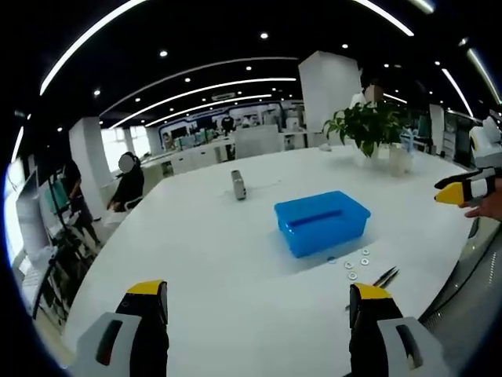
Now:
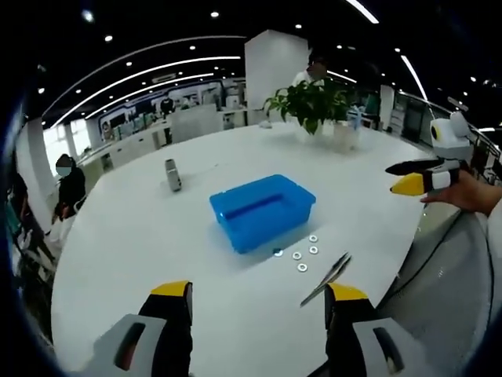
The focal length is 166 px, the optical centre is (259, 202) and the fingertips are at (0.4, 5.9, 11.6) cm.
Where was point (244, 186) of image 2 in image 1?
[307, 198]
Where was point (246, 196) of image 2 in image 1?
[308, 208]
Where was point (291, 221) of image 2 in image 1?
[347, 233]
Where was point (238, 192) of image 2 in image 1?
[302, 204]
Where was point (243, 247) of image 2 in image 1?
[301, 253]
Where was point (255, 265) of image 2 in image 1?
[310, 270]
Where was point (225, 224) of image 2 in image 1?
[286, 231]
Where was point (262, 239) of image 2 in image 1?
[319, 247]
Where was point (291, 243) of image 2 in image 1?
[345, 254]
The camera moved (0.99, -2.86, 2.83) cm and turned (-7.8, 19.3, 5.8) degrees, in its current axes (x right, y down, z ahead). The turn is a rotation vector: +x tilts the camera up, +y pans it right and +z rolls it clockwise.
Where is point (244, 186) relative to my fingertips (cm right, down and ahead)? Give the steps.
In image 1: (307, 198)
Lens distortion: small
Corrected for the turn = (307, 198) rotated by (7.8, -19.3, -5.8) degrees = (248, 174)
Parallax in y = 174 - 186 = -12 px
Pixels from centre = 174 - 202 = -28 px
Depth = (focal length * move down - pixels from centre * move ahead) / parallax = (166 * (-2.86) - (-28) * 2.83) / (-12) = (-474.76 - (-79.24)) / (-12) = -395.52 / (-12) = 33.0 cm
Right of the camera = (x - centre x) * depth / focal length = (244 - 259) * 33.0 / 166 = -3.0 cm
Down from the camera = (y - centre y) * depth / focal length = (186 - 202) * 33.0 / 166 = -3.2 cm
From the fingertips = (right, down, depth) - fingertips = (-3.0, -3.2, 33.0) - (0.4, 5.9, 11.6) = (-3.4, -9.1, 21.4) cm
Between the fingers? no
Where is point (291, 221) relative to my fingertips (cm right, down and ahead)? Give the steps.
In image 1: (347, 233)
Lens distortion: too large to triangulate
Estimated depth ≈ 29.0 cm
Right of the camera = (x - centre x) * depth / focal length = (291 - 259) * 29.0 / 166 = 5.6 cm
Down from the camera = (y - centre y) * depth / focal length = (221 - 202) * 29.0 / 166 = 3.3 cm
From the fingertips = (right, down, depth) - fingertips = (5.6, 3.3, 29.0) - (0.4, 5.9, 11.6) = (5.2, -2.6, 17.4) cm
Between the fingers? no
